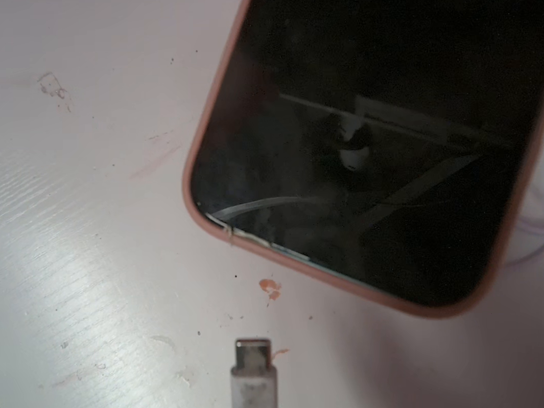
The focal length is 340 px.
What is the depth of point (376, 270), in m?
0.075
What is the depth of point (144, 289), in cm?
19.5
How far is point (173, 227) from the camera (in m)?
0.199
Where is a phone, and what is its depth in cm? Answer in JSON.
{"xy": [372, 127], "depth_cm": 8.0}
